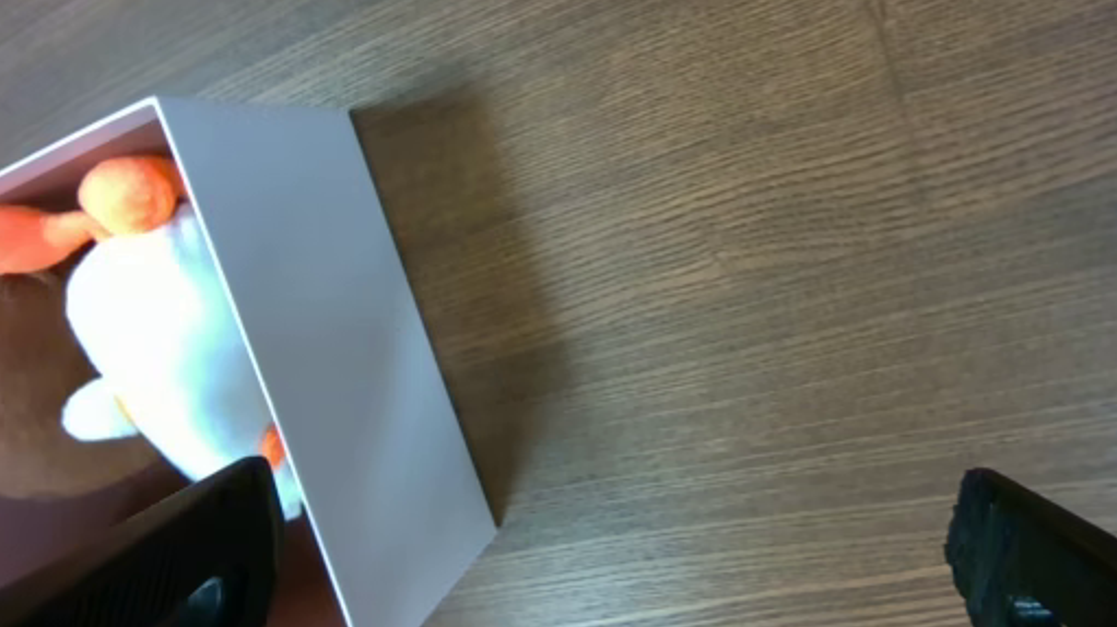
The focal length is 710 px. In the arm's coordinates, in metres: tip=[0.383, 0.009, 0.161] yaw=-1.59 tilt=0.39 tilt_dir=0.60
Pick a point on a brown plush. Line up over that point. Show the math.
Brown plush: at (9, 359)
Where the gripper would land: (739, 279)
Gap right in the image ≈ -0.260 m
Gap up in the image ≈ -0.031 m
Image right, in the arm's axes = (cos(yaw), sin(yaw)) = (cos(-1.59), sin(-1.59)) = (-0.019, -1.000)
Image up, in the arm's axes = (-sin(yaw), cos(yaw)) = (1.000, -0.019)
Move = gap right · image right + gap up · image up = -0.260 · (-0.019, -1.000) + (-0.031) · (1.000, -0.019) = (-0.026, 0.261) m
Target = tip + move = (0.383, 0.009) + (-0.026, 0.261) = (0.357, 0.270) m
Length of the move = √((-0.026)² + 0.261²) = 0.262 m
Lined up to begin with (within 0.02 m)? 0.262 ≥ 0.02, so no
